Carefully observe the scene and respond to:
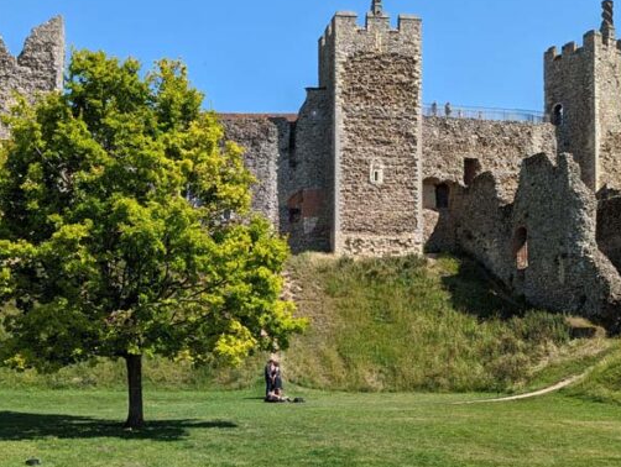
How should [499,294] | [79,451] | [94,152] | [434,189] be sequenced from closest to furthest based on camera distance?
[79,451] < [94,152] < [499,294] < [434,189]

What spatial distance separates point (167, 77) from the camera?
1869 centimetres

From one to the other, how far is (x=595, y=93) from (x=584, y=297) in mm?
17254

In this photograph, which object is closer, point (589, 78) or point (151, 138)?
point (151, 138)

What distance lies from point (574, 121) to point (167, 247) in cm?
3496

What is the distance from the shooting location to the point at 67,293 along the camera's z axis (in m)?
16.6

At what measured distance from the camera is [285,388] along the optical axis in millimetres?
28917

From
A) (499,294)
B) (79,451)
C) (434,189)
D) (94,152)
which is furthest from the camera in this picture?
(434,189)

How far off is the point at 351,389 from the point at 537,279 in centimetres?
938

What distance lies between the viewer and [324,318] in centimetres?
3513

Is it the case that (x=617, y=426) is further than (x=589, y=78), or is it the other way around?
(x=589, y=78)

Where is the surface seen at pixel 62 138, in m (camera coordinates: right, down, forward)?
(-4.73, -1.81, 17.36)

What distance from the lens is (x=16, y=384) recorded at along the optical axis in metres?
28.2

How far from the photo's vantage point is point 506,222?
38.9 m

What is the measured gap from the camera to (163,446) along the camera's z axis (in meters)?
14.8

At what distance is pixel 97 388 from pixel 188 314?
40.4ft

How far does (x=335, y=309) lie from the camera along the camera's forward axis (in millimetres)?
35759

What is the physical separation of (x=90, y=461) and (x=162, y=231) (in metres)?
4.74

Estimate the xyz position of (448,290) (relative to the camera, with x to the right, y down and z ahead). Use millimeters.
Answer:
(5408, 2306, 37084)

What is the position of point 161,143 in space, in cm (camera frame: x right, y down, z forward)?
(-286, -171, 1756)

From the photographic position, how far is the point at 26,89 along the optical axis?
40.8 metres

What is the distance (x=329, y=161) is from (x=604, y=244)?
11958mm

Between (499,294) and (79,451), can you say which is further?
(499,294)
